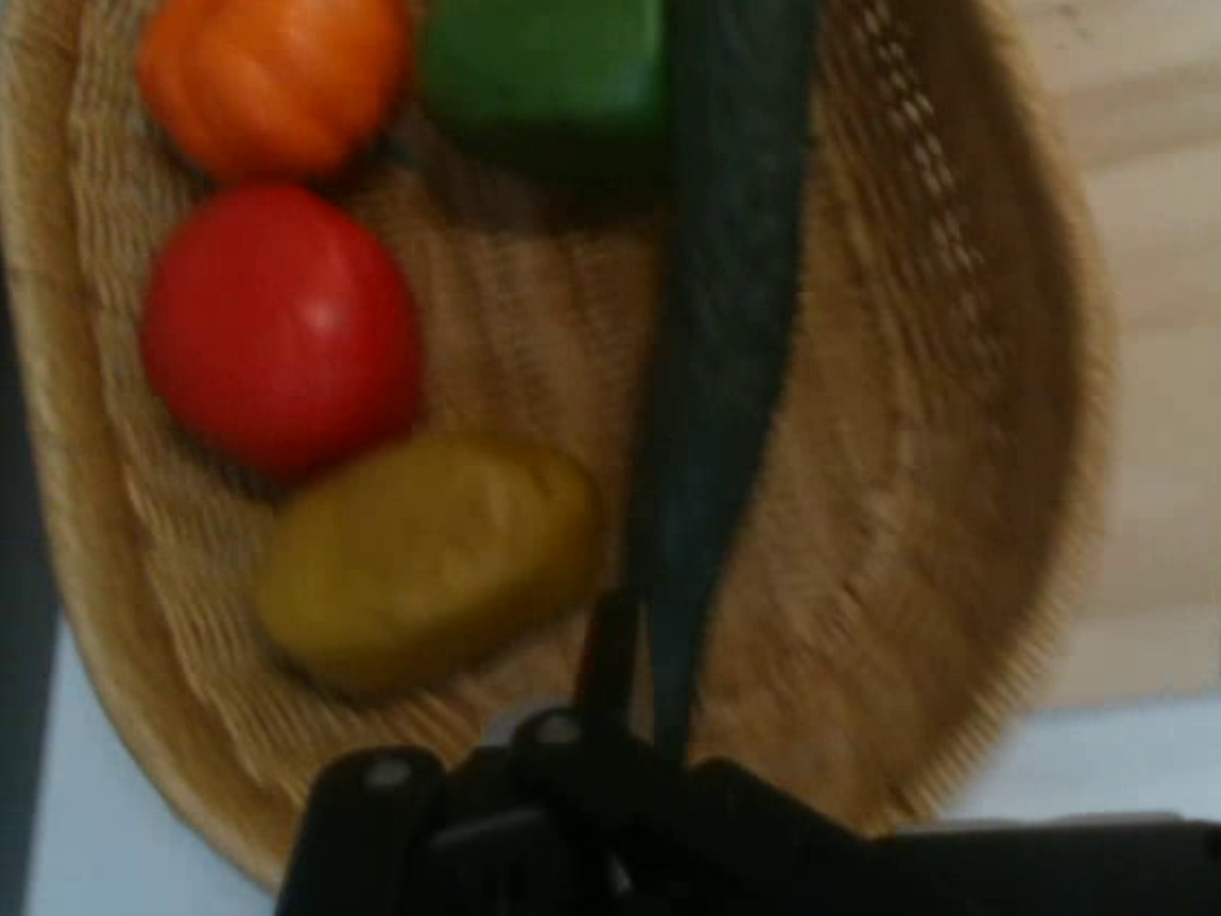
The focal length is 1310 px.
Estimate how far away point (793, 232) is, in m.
0.32
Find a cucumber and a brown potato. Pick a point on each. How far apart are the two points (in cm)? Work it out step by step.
Cucumber: at (724, 312), depth: about 31.7 cm
Brown potato: at (429, 561), depth: about 32.9 cm
Difference across the image: about 9.6 cm
Depth difference = 32.9 - 31.7 = 1.2 cm
Distance = sqrt(difference across the image^2 + depth difference^2) = sqrt(9.6^2 + 1.2^2) = 9.7 cm
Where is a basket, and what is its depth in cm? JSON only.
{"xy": [1014, 419], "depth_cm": 32.6}
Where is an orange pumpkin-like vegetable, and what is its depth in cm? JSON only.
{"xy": [273, 33], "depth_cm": 34.6}
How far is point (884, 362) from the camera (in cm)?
36.2
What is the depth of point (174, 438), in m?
0.37
